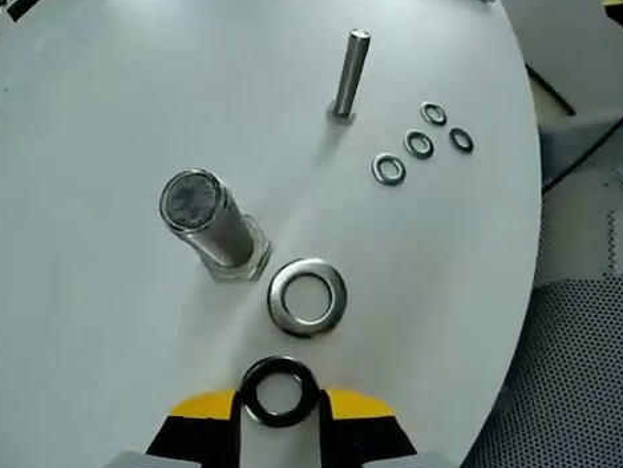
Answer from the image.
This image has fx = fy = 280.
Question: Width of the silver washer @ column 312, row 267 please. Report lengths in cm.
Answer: 3.8 centimetres.

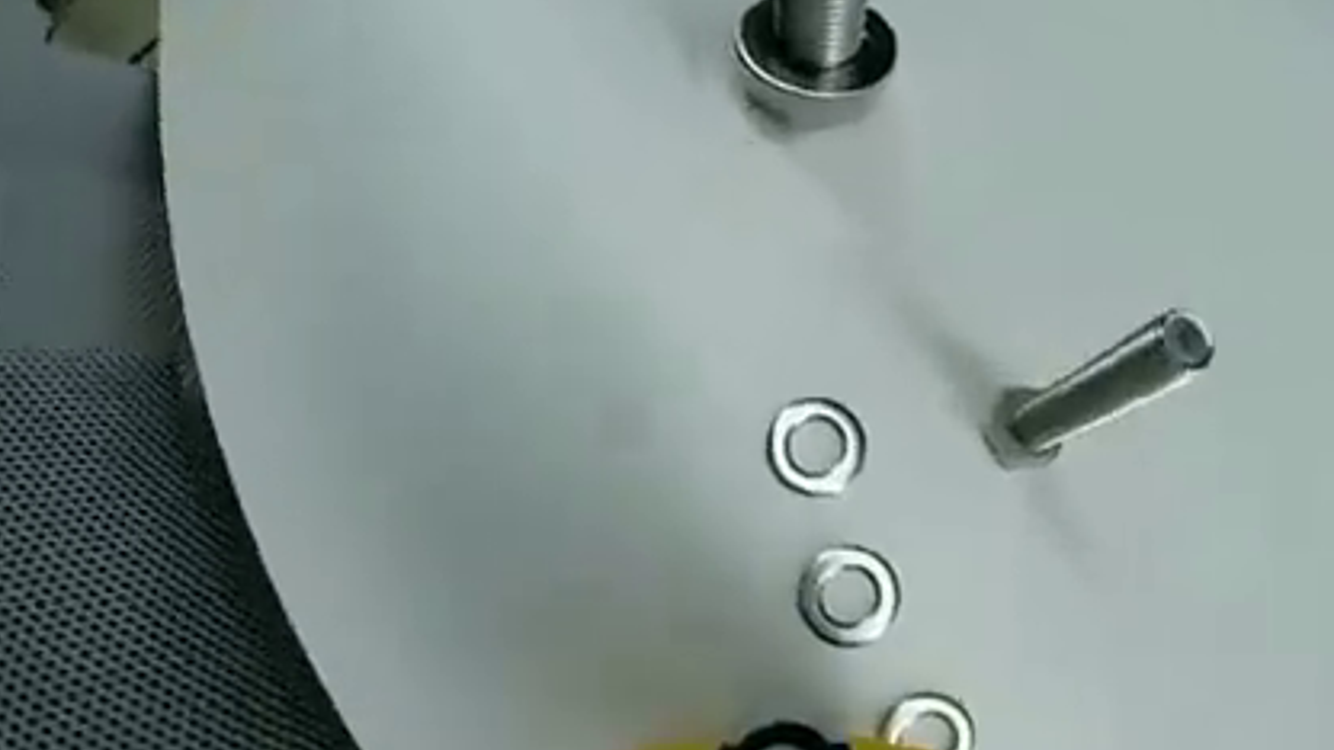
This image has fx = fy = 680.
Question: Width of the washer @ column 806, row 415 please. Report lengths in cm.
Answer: 1.9 centimetres.

